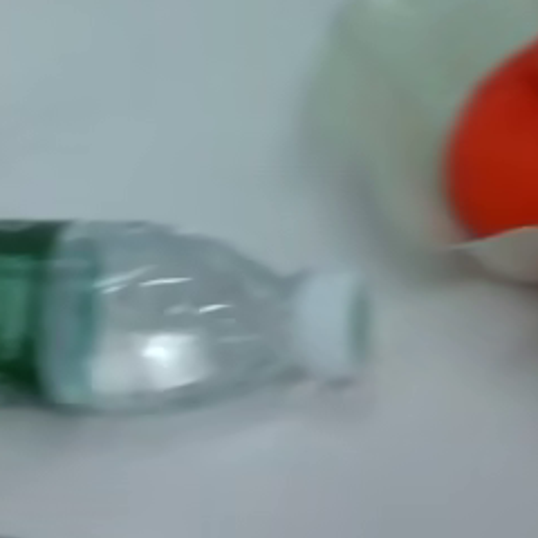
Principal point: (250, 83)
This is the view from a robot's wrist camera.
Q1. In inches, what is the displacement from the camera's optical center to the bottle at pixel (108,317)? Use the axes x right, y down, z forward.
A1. (-1.7, 2.8, 16.5)

